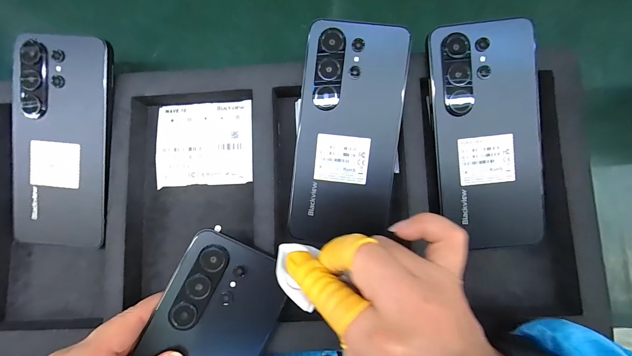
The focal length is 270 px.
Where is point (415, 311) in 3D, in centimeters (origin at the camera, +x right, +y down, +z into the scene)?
(4.4, 6.0, 12.3)

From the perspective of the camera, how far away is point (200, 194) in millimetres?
236

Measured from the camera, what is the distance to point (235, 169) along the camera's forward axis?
0.773 ft

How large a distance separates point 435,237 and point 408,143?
0.09 metres

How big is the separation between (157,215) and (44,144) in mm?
102

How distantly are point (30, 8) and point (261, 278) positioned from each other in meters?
0.35

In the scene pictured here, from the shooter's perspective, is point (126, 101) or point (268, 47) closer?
point (126, 101)

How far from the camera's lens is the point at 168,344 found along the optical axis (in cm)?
18.0

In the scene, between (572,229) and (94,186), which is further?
(94,186)

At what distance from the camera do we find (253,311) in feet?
0.63

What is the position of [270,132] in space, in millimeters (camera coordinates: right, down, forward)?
(-36, -36, 217)

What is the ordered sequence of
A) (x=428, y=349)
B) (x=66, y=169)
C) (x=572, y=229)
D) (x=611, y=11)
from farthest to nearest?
(x=611, y=11) → (x=66, y=169) → (x=572, y=229) → (x=428, y=349)

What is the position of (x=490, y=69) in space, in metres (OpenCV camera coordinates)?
(0.129, -0.080, 0.203)

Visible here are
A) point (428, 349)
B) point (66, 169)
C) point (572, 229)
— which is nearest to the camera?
point (428, 349)

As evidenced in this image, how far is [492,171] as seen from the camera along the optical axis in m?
0.21

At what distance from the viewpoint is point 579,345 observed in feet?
0.49

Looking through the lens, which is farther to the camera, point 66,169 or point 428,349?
point 66,169

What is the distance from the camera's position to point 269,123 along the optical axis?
218 millimetres

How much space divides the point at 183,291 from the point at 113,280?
0.230 feet

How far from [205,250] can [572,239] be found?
0.862 feet

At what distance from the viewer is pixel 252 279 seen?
19.4cm

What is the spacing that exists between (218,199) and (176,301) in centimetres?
8.3

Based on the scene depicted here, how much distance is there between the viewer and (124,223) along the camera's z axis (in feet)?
0.70
